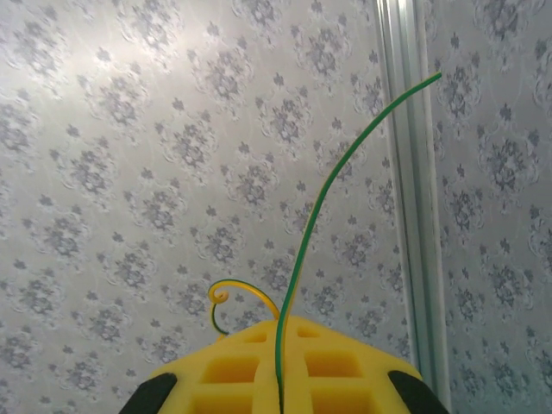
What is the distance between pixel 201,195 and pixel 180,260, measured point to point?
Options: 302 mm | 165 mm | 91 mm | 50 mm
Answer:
91 mm
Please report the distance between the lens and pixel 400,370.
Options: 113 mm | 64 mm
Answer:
64 mm
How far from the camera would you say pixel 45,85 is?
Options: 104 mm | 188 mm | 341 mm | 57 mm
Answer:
341 mm
